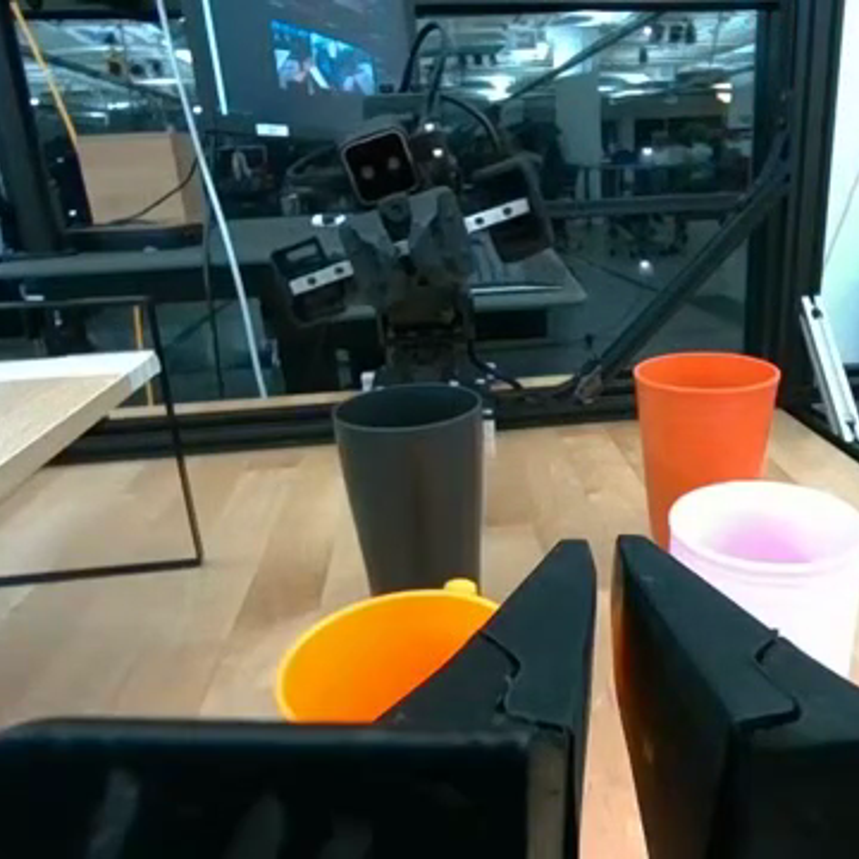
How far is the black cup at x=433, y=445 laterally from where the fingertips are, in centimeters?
Left by 5.9 cm.

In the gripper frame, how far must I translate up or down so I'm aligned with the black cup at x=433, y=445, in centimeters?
Down by 7.6 cm.

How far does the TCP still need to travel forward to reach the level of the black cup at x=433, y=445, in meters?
0.255 m.

